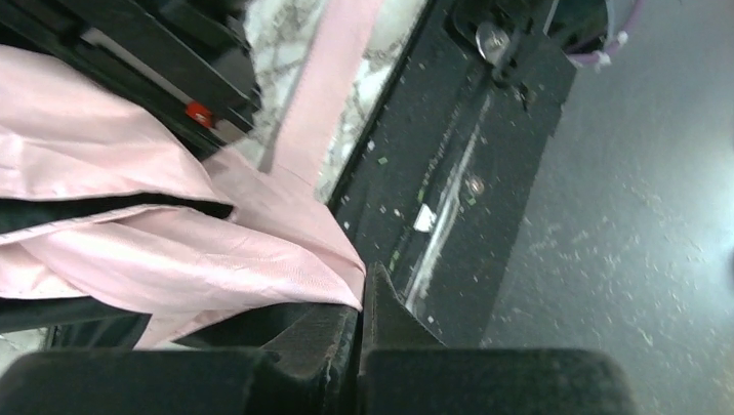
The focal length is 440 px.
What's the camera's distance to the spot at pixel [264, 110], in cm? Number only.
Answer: 23.0
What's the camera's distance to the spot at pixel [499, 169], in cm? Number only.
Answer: 29.4
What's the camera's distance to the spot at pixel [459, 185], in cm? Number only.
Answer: 27.9
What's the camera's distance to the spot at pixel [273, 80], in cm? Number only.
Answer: 23.3
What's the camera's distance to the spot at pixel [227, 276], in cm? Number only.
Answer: 11.9
